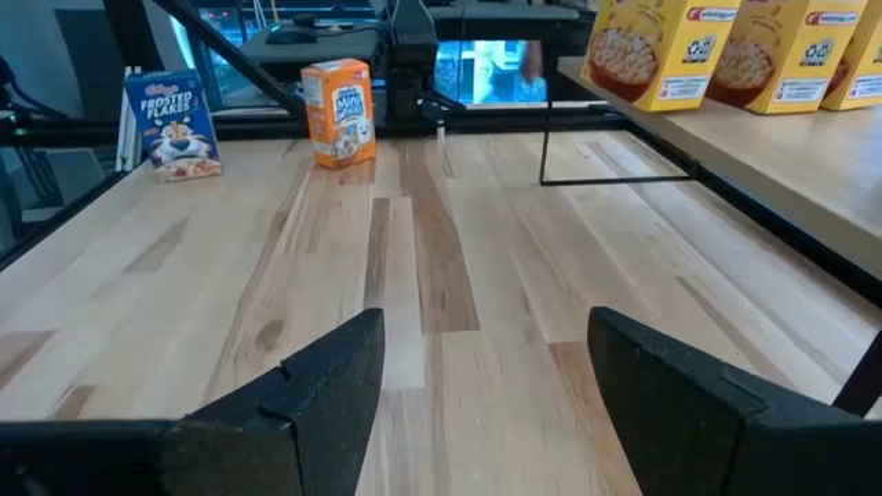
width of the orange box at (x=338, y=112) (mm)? about 83 mm
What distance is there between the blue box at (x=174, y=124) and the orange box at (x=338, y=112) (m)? about 0.191 m
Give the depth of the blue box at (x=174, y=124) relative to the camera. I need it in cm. about 52.3 cm
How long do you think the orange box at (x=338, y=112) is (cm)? about 12.8 cm
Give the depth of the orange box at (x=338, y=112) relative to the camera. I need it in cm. about 55.6 cm
